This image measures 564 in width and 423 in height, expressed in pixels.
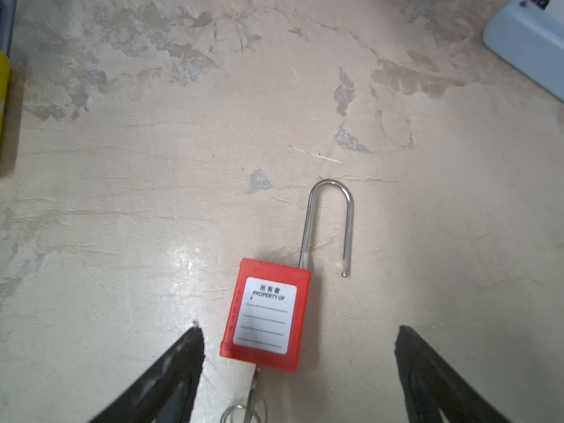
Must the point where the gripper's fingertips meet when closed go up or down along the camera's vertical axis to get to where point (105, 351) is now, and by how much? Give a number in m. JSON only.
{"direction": "down", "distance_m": 0.024}

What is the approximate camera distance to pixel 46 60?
0.680 ft

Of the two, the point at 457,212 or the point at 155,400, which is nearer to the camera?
the point at 155,400

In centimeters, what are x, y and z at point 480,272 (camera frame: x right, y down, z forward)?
(12.1, 3.5, 13.7)

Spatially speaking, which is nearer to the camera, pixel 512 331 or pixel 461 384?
pixel 461 384

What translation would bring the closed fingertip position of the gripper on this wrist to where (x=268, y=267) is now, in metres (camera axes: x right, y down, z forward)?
(-0.013, -0.021, 0.034)

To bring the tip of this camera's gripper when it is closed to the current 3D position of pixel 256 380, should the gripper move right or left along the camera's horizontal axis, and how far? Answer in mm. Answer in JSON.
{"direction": "left", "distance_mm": 20}

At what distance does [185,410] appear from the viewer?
86mm

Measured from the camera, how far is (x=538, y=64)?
0.16 meters

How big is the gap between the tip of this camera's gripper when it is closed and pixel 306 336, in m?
0.05

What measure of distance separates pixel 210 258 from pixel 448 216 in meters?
0.15

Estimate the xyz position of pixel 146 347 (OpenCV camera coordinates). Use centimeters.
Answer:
(-7.5, 7.1, 14.1)

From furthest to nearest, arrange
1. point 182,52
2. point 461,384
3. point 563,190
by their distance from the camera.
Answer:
point 182,52 → point 563,190 → point 461,384

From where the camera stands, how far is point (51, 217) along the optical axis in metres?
0.17

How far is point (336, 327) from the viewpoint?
13.6cm

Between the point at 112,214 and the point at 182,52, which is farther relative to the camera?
the point at 182,52

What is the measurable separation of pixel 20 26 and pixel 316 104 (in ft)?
0.86

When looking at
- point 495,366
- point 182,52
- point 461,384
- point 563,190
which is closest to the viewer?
point 461,384

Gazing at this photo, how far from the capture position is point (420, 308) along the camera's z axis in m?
0.13

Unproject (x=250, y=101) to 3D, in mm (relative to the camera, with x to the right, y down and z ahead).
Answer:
(-23, -79, 183)

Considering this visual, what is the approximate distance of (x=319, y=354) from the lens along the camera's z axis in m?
0.13

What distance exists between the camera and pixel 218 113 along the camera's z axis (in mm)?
182

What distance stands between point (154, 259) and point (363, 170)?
0.477 feet

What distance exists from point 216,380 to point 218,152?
5.18 inches

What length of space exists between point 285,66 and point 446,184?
0.15 m

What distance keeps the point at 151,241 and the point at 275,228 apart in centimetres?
7.8

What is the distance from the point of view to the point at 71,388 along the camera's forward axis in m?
0.14
